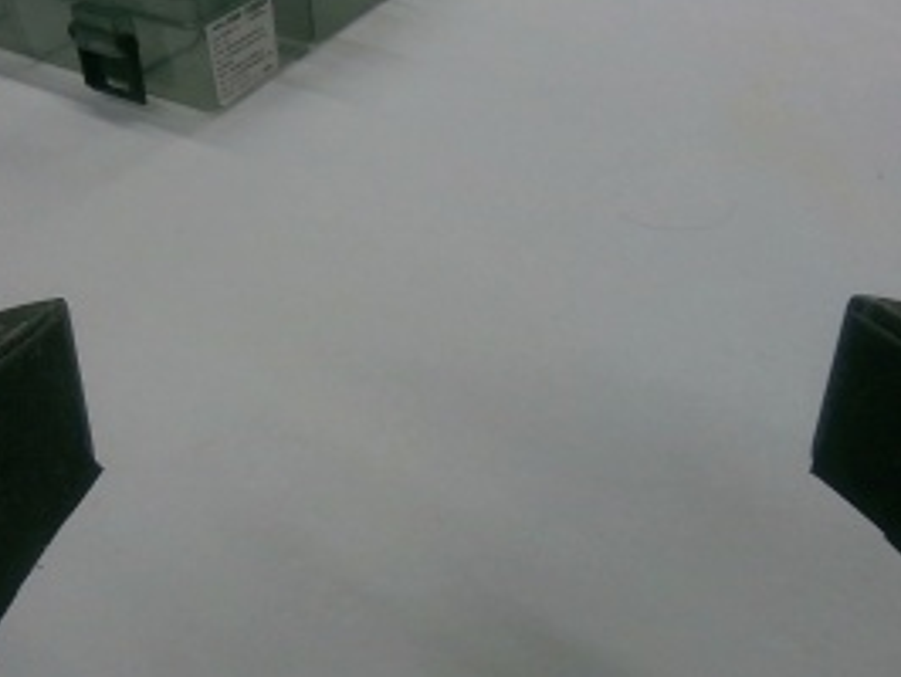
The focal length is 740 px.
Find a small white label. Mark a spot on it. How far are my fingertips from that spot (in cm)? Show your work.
Where the fingertips would meet: at (456, 384), depth ≈ 11.2 cm
Small white label: at (242, 32), depth ≈ 25.6 cm
Ahead = object depth - fingertip depth = 25.6 - 11.2 = 14.4 cm
Right of the fingertips ≈ -6.3 cm
Down from the fingertips ≈ -11.5 cm
Total distance = sqrt(ahead^2 + right^2 + down^2) = sqrt(14.4^2 + (-6.3)^2 + (-11.5)^2) = 19.5 cm
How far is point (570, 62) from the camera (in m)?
0.289
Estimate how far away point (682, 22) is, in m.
0.312
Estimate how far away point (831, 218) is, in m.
0.217
